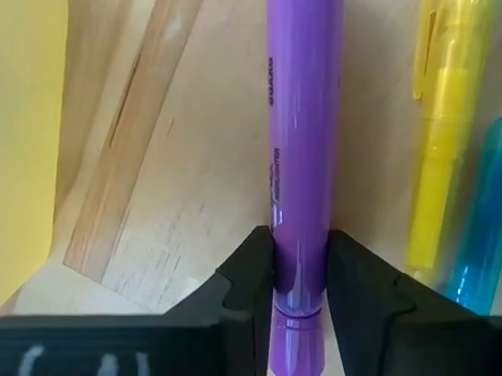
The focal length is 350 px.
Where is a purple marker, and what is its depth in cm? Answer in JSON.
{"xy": [303, 10], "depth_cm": 7.3}
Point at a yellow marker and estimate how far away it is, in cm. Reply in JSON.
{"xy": [456, 10], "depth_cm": 8.2}
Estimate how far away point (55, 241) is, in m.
0.128
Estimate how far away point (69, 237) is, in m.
0.127
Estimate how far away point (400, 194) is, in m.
0.105
